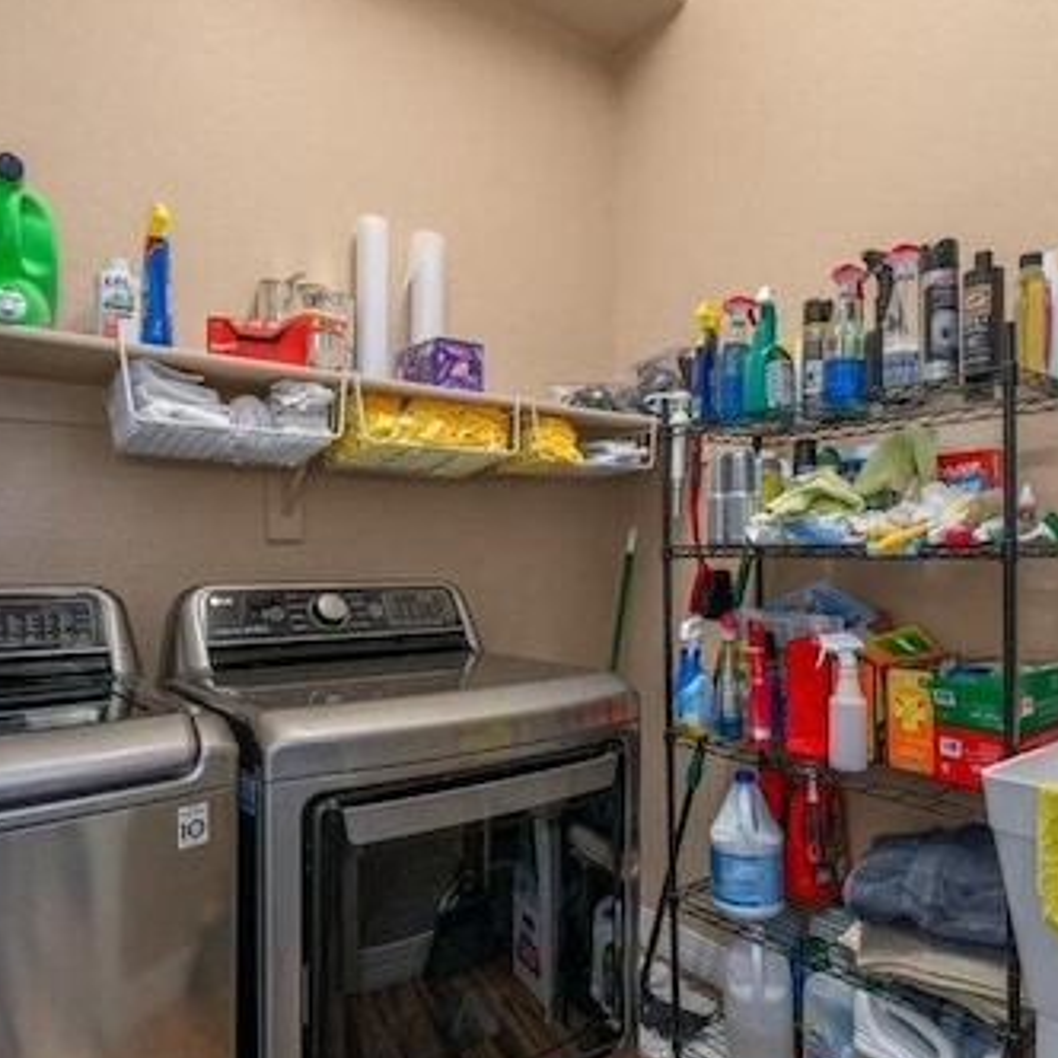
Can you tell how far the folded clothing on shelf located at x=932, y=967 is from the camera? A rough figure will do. 142 centimeters
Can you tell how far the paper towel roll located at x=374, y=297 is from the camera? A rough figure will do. 179 centimeters
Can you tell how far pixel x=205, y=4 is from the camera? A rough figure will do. 170 centimeters
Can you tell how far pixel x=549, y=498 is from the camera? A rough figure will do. 216 centimeters
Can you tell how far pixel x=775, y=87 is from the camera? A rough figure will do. 196 centimeters
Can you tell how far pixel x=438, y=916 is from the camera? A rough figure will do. 129 centimeters
